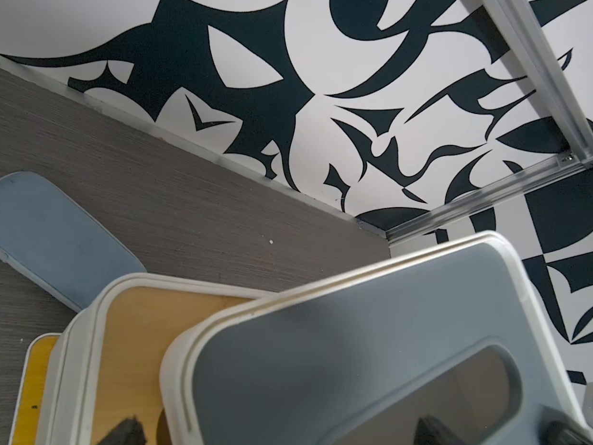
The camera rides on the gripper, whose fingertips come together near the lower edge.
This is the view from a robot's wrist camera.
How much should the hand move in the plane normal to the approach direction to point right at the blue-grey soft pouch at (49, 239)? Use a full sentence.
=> In the tool frame, pointing the fingers straight at the blue-grey soft pouch at (49, 239) calls for a shift of 9.1 in to the left and 1.8 in down.
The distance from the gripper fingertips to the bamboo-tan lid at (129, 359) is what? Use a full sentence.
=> The bamboo-tan lid at (129, 359) sits 2.8 in from the gripper's fingertips.
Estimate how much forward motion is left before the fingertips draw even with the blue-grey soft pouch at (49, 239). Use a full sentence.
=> The gripper's remaining advance to be level with the blue-grey soft pouch at (49, 239) is 9.4 in.
